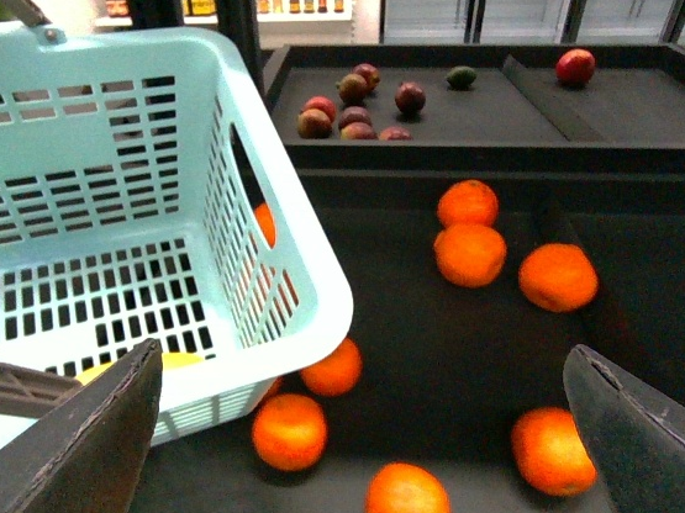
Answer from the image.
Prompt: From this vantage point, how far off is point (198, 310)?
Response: 16.9 in

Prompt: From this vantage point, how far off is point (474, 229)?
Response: 27.3 in

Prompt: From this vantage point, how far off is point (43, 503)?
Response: 2.5 in

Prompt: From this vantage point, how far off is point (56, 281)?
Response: 16.9 in

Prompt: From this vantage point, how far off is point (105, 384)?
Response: 3.2 in

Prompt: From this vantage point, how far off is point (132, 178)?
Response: 16.7 in

